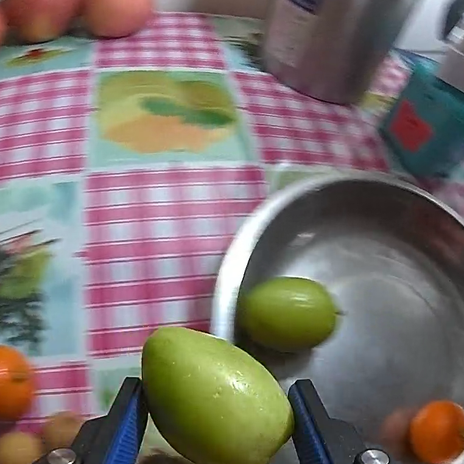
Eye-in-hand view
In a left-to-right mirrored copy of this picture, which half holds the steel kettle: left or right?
Left
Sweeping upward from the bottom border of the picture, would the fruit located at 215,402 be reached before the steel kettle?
Yes
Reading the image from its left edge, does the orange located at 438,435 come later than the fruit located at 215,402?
Yes
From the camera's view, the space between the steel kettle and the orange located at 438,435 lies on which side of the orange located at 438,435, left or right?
Left
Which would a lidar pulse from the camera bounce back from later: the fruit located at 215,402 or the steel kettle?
The steel kettle
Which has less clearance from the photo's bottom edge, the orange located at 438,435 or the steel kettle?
The orange
